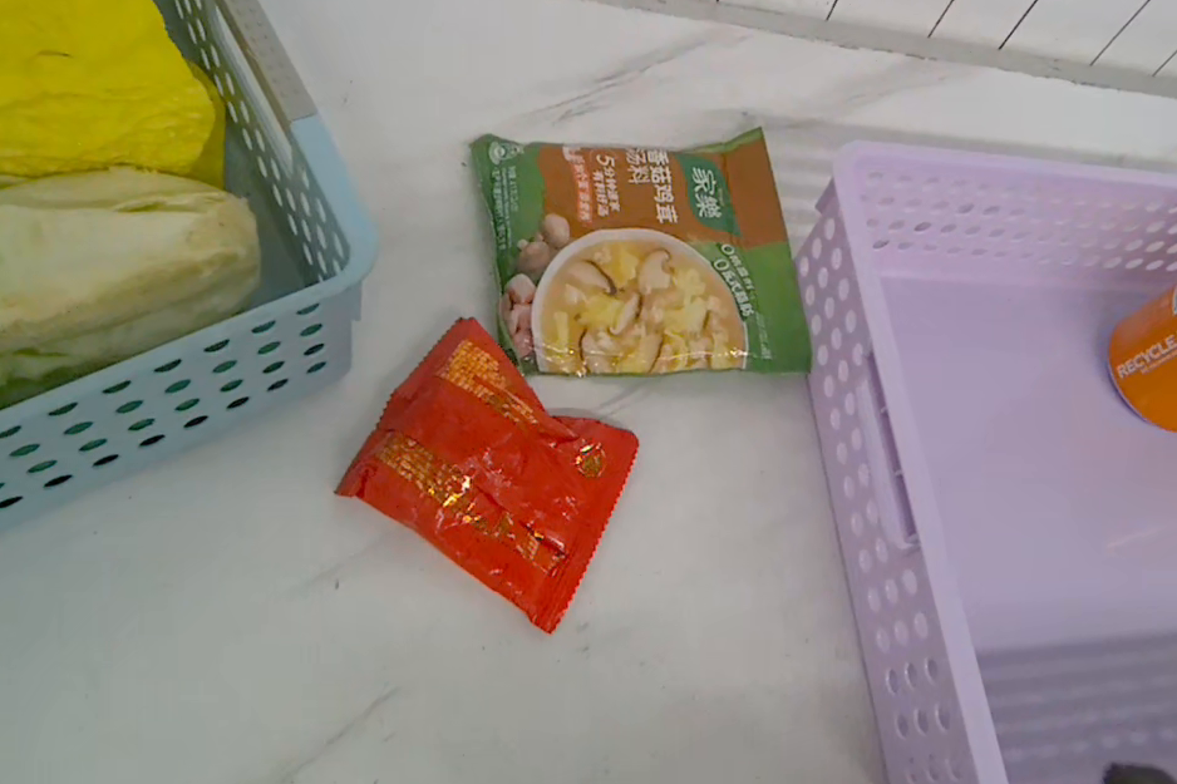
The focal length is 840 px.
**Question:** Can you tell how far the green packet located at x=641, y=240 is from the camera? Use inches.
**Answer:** 15.6

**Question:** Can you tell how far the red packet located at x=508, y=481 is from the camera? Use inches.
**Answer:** 12.8

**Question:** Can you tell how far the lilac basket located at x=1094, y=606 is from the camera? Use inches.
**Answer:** 15.4

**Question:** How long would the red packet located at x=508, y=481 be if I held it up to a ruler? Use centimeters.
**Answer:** 9.8

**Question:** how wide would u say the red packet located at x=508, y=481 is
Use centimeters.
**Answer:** 6.2

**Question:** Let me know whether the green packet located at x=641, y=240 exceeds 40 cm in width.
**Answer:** no

